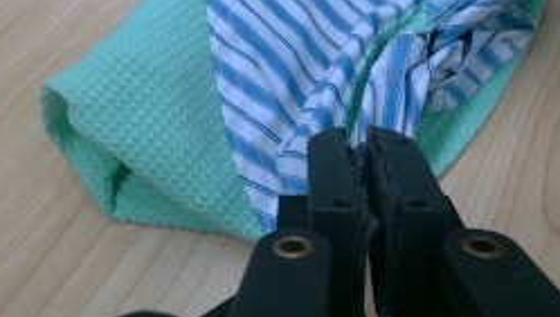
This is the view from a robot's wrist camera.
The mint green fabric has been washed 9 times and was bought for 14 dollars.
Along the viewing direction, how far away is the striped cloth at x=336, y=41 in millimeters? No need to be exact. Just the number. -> 160
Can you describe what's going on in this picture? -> A crumpled piece of mint green fabric lies on a light wood-look surface, with blue and white fabric bunched up on it. The black fingers of a gripper reach in from the bottom of the view, close to the fabric.
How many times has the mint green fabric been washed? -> 9 times
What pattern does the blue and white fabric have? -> Stripes
